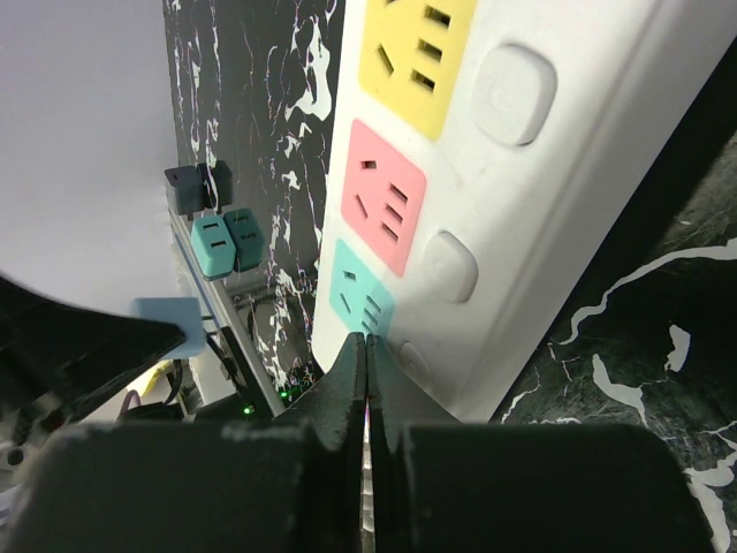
Depth comparison between the point at (351,330) and the point at (198,167): which is farther? Tell me briefly.
Looks like the point at (198,167).
Say whether the point at (85,296) sits closer to the lens than the point at (644,128) does.
No.
Does the camera see the point at (659,48) at a greater distance than the point at (531,401)?
No.
What is the depth value of the point at (374,65)? A rough figure will do. Tell me briefly.
Roughly 11 centimeters.
